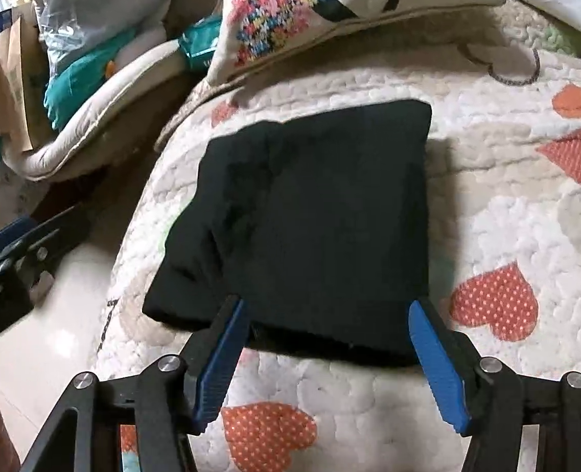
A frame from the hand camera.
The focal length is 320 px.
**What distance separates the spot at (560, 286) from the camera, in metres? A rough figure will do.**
0.16

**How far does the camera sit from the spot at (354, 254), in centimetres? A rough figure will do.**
17

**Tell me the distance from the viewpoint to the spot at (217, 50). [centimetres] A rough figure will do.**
35

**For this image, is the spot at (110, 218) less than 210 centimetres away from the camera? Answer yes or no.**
Yes.

